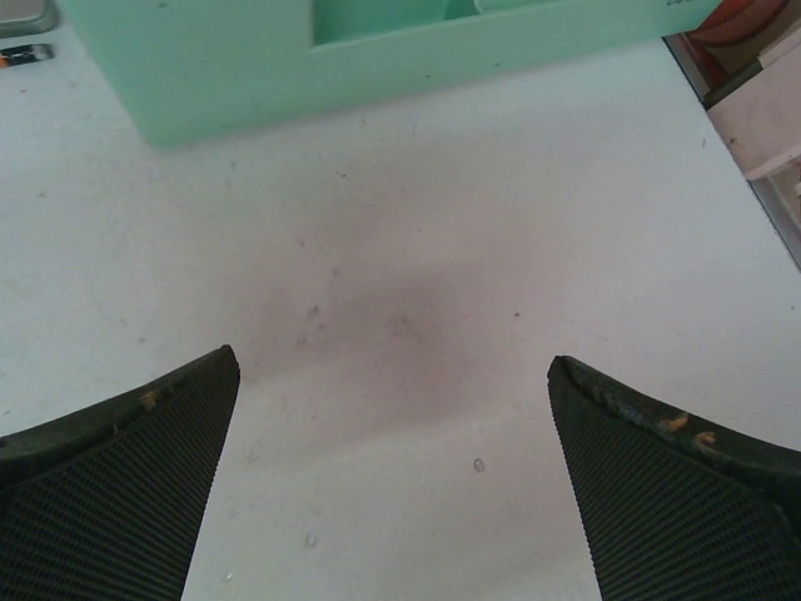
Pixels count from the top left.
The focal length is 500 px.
### side-to-side offset of the black marker from fingertips
[inches] Reply in plain English.
It's 7.0in to the left.

### Compute the distance along the gripper's forward axis from the finger tips to the black marker. [inches] Reply in plain English.
6.4in more.

